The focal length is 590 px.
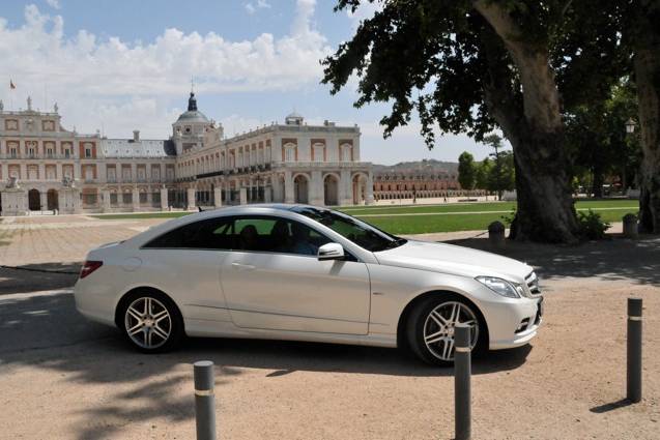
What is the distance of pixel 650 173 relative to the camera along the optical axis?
17.2m

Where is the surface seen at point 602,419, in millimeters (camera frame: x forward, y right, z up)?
(3834, 1761, -1293)

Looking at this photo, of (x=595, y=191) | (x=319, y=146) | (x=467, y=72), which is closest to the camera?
(x=467, y=72)

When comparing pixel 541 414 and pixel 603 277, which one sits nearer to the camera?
pixel 541 414

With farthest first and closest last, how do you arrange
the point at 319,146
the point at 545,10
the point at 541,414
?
the point at 319,146 > the point at 545,10 > the point at 541,414

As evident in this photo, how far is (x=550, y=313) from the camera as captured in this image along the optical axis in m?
6.90

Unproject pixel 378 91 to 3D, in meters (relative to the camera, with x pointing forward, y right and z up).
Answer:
(16.19, 1.33, 3.51)

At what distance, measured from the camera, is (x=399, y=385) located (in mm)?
4531

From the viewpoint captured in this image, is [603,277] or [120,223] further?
[120,223]

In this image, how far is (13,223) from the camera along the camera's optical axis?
43.6 meters

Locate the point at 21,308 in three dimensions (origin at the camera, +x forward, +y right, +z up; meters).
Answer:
(7.98, -4.16, -1.19)

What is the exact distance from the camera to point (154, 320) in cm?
559

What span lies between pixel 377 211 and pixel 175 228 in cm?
3910

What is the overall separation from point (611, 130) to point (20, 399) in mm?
57179

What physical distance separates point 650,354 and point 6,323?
6851mm

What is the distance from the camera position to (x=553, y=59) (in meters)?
17.4

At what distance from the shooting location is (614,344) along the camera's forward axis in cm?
546

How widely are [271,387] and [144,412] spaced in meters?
0.96

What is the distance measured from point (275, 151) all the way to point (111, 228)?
48290 mm

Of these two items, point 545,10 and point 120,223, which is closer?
point 545,10

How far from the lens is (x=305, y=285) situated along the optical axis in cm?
518

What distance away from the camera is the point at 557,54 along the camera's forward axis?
17.3m

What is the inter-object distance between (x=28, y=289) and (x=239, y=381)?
260 inches
